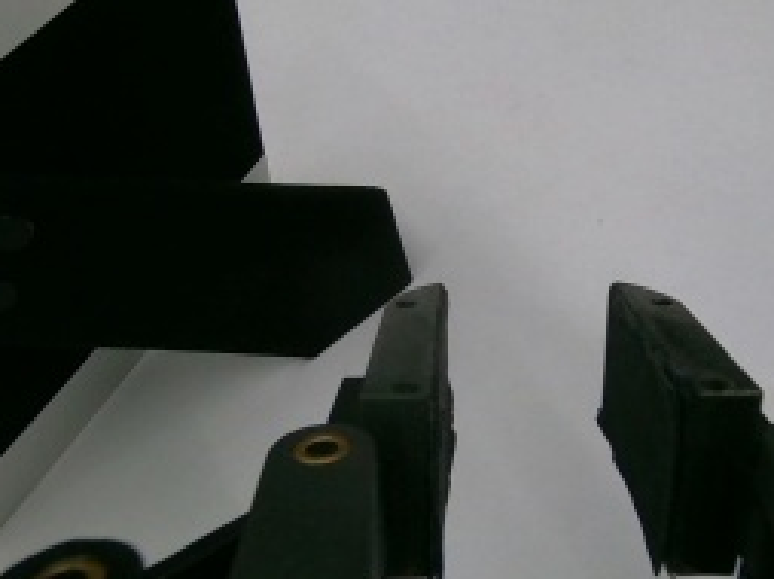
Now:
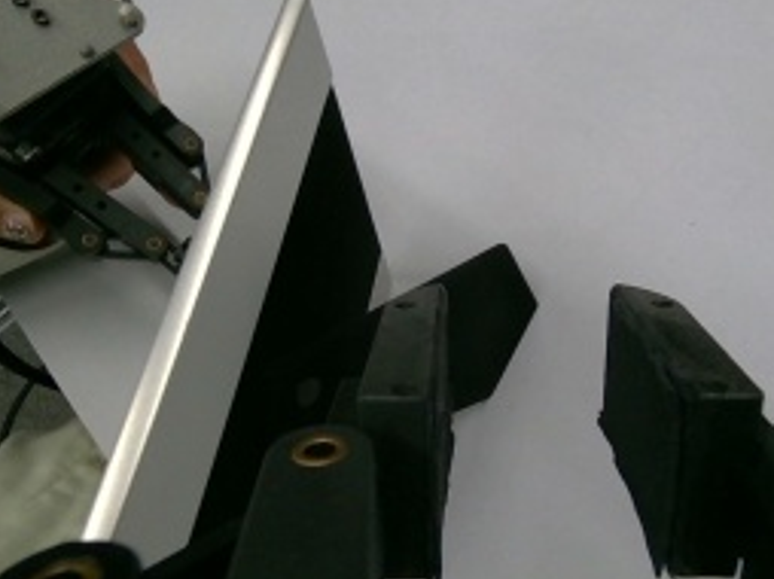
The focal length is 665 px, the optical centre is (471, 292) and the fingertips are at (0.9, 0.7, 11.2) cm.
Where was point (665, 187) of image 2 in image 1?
[585, 178]
